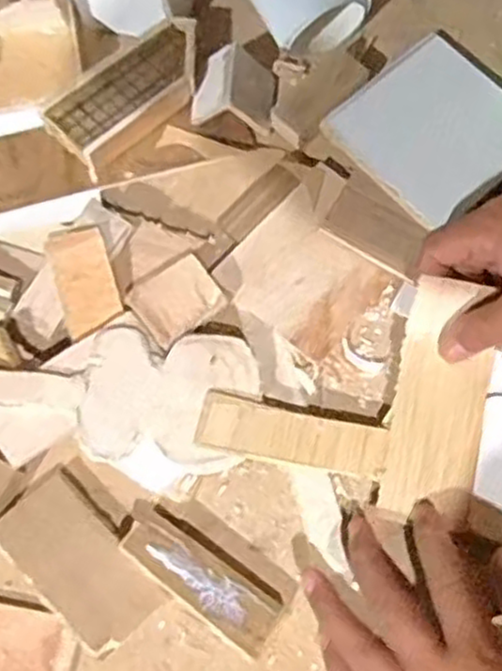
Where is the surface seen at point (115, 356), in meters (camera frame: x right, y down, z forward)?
(-0.071, 0.012, 0.406)

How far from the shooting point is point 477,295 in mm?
384

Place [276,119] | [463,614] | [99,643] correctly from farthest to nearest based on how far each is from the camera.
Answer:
[276,119] → [99,643] → [463,614]

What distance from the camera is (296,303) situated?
0.42 m

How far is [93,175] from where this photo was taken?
454 mm

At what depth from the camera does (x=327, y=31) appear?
0.47 m

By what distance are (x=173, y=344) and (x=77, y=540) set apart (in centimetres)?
11.6

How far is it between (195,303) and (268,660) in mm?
194

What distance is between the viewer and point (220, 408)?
15.54 inches

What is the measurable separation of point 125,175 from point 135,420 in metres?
0.15

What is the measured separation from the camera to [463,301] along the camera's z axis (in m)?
0.39

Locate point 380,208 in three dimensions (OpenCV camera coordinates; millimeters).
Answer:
(78, -75, 433)

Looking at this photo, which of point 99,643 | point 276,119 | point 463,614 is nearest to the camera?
point 463,614

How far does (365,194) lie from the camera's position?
0.44 meters

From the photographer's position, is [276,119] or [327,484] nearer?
[327,484]

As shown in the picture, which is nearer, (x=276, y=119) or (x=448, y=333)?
(x=448, y=333)

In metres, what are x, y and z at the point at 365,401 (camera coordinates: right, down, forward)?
(0.066, 0.038, 0.407)

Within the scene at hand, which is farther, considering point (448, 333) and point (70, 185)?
point (70, 185)

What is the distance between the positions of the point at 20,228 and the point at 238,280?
13.4 cm

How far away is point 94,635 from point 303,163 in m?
0.29

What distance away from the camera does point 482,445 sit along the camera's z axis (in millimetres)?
383

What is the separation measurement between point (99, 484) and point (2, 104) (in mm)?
241

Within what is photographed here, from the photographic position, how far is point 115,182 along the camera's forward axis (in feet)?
1.50
